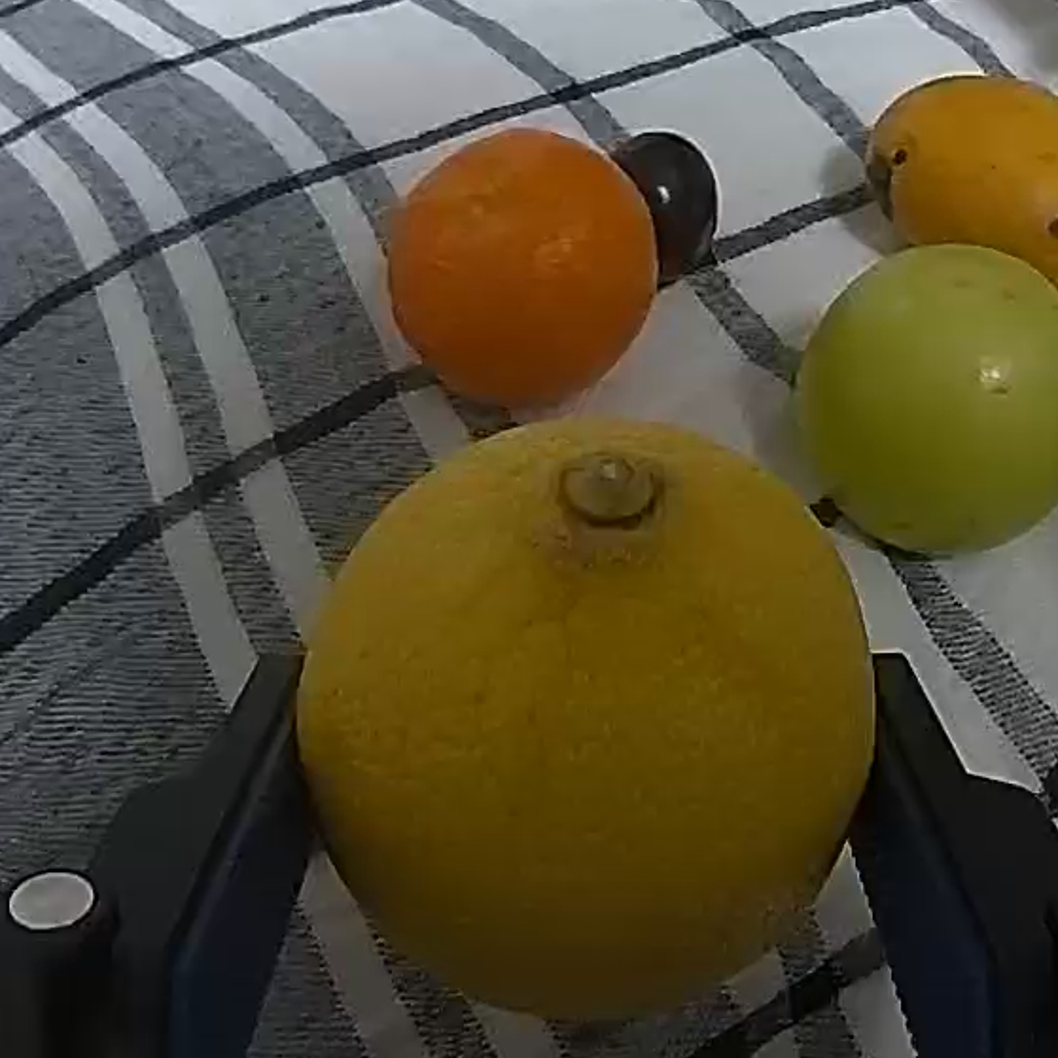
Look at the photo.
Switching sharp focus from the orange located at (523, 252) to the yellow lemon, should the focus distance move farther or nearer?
nearer
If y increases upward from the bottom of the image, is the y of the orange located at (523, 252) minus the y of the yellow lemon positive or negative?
positive
